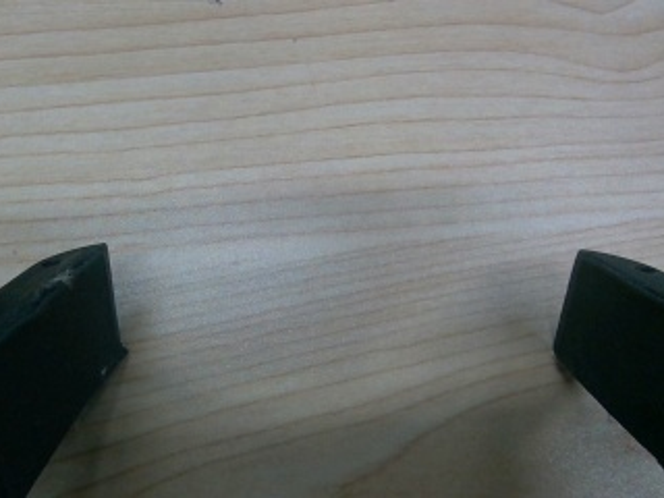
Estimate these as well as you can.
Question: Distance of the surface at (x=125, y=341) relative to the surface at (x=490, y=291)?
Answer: My estimate is 3.2 in.

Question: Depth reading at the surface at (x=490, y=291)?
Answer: Somewhere near 4.1 in.

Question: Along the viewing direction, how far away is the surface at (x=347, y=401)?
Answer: Its depth is about 3.6 in.

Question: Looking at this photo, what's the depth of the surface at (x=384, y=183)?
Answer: 4.5 in or so.

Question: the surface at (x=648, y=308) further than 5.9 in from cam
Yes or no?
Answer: no

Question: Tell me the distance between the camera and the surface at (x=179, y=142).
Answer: I'd say 4.5 in.

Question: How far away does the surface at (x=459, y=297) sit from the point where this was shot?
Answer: The camera is 4.1 in from the surface at (x=459, y=297).

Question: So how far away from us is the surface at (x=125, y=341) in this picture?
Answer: It's about 3.7 in away.

